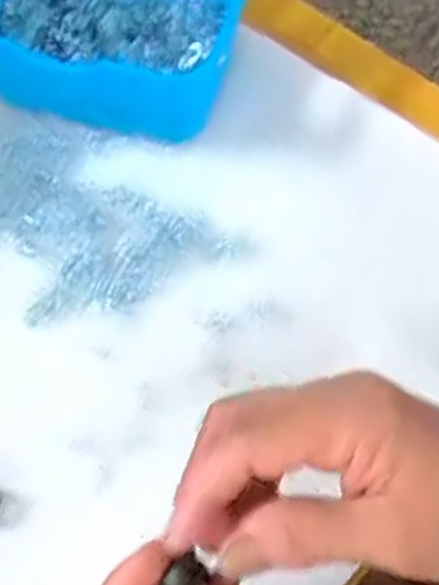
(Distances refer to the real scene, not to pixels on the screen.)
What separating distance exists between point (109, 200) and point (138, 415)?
120 mm

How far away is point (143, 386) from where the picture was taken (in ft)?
1.304

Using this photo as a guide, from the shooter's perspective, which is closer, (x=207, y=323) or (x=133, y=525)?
(x=133, y=525)

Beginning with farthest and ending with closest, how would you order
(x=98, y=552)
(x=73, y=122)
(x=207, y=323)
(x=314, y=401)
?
(x=73, y=122) → (x=207, y=323) → (x=98, y=552) → (x=314, y=401)

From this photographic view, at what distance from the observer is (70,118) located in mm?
466

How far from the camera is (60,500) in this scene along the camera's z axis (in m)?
0.378

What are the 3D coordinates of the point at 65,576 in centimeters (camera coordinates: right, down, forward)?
(-7.0, 12.8, 36.6)

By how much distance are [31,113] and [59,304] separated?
0.389 ft

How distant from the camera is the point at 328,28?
1.647 feet

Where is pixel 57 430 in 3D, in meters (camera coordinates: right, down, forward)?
(-0.077, 0.065, 0.390)

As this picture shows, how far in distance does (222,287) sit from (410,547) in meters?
0.201

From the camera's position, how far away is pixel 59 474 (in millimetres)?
382

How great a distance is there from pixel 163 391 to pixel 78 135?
0.158 metres

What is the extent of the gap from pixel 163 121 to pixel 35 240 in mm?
93

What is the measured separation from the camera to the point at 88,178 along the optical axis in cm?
46.1

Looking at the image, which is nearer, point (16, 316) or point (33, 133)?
point (16, 316)

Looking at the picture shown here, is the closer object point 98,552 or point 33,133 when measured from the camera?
point 98,552

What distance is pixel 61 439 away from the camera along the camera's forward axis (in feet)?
1.272

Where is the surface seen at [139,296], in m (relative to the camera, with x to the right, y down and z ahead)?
(-0.040, 0.002, 0.418)

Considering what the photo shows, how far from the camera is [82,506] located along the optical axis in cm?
37.6

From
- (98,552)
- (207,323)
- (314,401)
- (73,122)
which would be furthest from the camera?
(73,122)

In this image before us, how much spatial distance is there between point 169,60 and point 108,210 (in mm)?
88

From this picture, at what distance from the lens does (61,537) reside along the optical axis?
37.2cm
